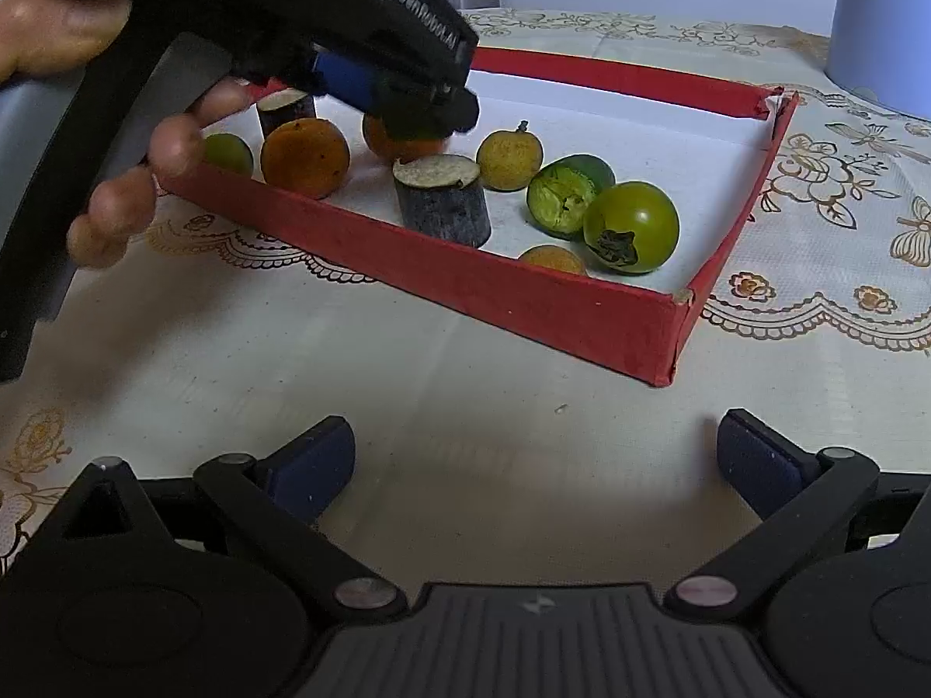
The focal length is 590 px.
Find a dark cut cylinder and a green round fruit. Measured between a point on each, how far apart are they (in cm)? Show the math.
Dark cut cylinder: at (440, 192), depth ~ 20.9 cm
Green round fruit: at (630, 220), depth ~ 19.6 cm
Difference in the image plane ~ 6.8 cm
Depth difference = 20.9 - 19.6 = 1.3 cm
Straight-line distance = sqrt(difference in the image plane**2 + depth difference**2) = sqrt(6.8**2 + 1.3**2) = 6.9 cm
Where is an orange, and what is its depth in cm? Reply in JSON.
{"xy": [307, 157], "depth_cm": 24.8}
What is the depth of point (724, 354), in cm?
18.4
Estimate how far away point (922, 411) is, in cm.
15.7
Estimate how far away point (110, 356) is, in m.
0.184
